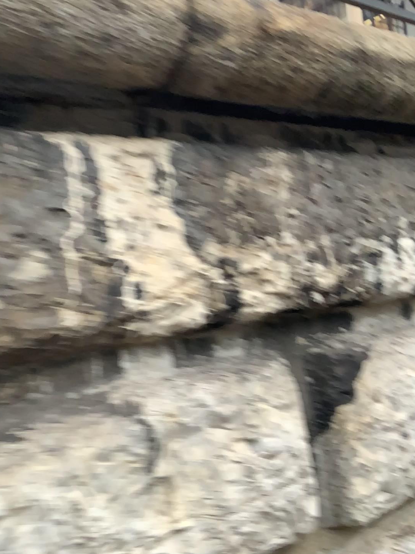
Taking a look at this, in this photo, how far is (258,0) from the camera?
1.08 m

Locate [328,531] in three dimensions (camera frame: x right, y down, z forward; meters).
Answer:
(0.25, 0.52, 1.31)

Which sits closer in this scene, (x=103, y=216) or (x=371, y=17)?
(x=103, y=216)

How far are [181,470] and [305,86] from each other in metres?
0.73

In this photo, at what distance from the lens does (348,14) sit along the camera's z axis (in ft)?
4.82

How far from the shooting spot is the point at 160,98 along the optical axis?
3.75ft

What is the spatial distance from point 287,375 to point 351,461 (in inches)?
9.6

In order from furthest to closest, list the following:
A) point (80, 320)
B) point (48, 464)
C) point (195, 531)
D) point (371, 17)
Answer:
point (371, 17) → point (195, 531) → point (80, 320) → point (48, 464)

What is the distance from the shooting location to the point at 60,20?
805 mm

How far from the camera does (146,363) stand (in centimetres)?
107

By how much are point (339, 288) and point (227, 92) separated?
471mm

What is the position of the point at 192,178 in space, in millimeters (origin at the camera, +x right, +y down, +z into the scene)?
(-26, -172, 1072)

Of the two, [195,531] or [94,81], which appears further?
[195,531]

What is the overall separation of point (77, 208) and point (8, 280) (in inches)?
6.1

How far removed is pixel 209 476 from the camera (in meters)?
1.03

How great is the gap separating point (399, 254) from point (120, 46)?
849mm

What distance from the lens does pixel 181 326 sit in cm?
105

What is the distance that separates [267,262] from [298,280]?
90 millimetres

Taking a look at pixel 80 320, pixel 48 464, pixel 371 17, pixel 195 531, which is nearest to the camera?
pixel 48 464

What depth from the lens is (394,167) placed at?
147cm

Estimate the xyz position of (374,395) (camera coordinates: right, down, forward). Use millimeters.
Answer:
(353, 251, 1337)

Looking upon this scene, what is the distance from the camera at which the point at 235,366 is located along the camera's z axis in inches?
44.7

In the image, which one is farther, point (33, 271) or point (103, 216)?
point (103, 216)
